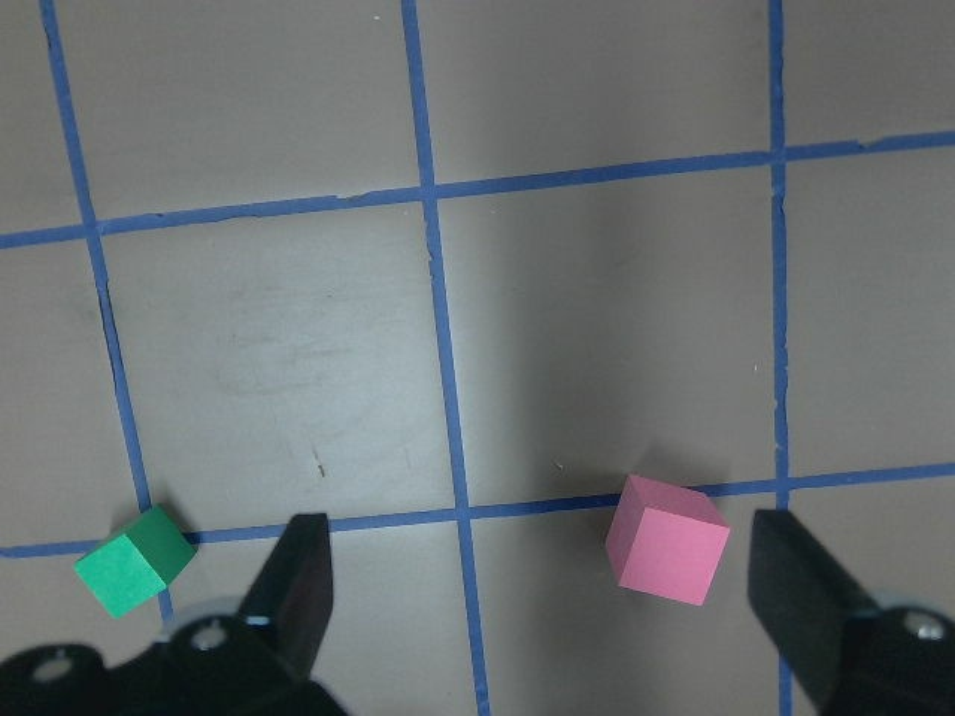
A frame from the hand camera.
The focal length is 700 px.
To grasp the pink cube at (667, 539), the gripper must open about 7.9 centimeters.
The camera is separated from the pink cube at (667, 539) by 45.6 centimeters.
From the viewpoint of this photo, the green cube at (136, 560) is 47.3 centimeters away.
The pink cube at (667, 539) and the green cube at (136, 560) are 35.7 centimeters apart.
